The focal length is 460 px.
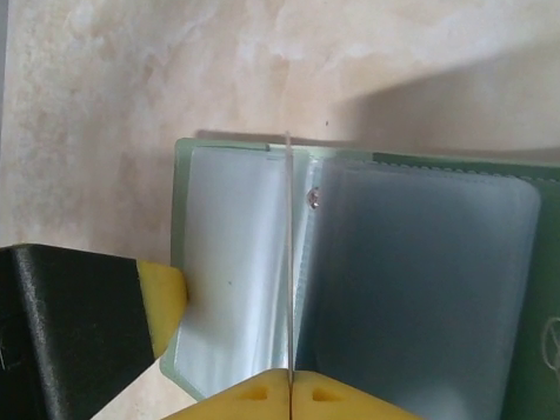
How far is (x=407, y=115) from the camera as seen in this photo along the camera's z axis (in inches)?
4.85

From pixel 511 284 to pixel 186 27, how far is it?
7.20 inches

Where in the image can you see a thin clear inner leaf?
(288,251)

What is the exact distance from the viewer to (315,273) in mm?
136

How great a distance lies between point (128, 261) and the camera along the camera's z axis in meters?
0.159

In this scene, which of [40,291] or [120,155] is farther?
[120,155]

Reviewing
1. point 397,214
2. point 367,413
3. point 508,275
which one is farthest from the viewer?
point 397,214

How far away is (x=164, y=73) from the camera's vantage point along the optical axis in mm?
231

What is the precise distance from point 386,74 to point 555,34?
0.044 m

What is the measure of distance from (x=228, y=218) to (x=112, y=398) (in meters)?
0.071

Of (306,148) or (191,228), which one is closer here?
(306,148)

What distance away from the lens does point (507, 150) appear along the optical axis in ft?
0.337

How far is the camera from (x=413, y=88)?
4.82 inches

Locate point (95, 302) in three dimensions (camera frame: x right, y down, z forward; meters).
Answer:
(-0.059, 0.030, 0.148)

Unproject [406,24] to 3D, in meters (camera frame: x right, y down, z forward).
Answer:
(0.034, -0.050, 0.125)

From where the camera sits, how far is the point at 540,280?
94 millimetres

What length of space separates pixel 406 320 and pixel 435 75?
6.2 centimetres

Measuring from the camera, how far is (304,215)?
0.140 meters
